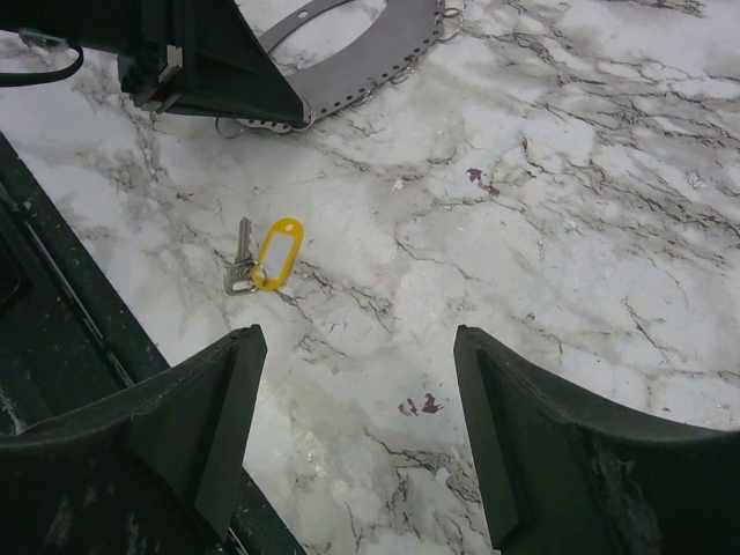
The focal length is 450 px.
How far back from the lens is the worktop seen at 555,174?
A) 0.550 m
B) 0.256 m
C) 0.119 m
B

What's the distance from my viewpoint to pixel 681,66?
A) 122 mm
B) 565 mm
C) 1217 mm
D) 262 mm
D

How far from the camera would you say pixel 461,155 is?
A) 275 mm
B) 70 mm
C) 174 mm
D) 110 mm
A

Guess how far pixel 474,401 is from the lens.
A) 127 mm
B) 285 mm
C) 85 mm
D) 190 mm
A

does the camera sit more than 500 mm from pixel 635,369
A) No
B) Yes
A

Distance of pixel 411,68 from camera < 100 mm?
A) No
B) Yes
A

